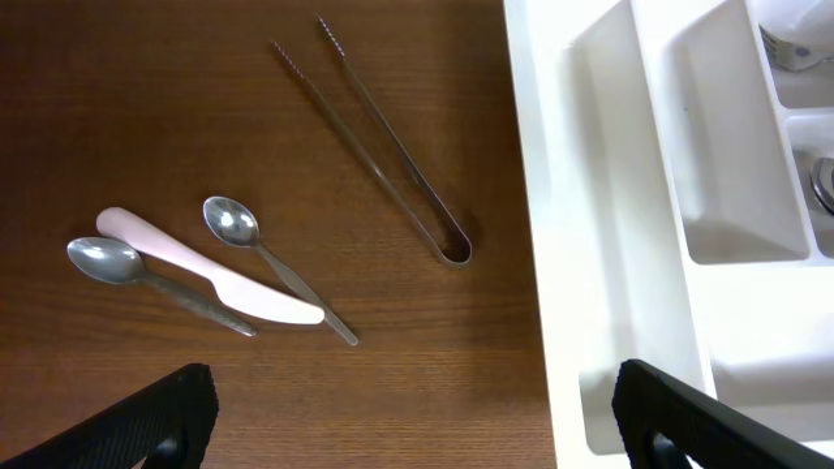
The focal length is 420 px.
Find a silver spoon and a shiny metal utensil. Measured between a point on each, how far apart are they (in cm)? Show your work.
Silver spoon: at (230, 219), depth ≈ 28.2 cm
Shiny metal utensil: at (456, 255), depth ≈ 30.0 cm
Gap in the image plane ≈ 15.5 cm
Depth gap = 30.0 - 28.2 = 1.8 cm
Straight-line distance = √(gap in the image plane² + depth gap²) = √(15.5² + 1.8²) = 15.6 cm
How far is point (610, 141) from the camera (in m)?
0.314
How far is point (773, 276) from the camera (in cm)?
26.0
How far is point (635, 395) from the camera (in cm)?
8.8
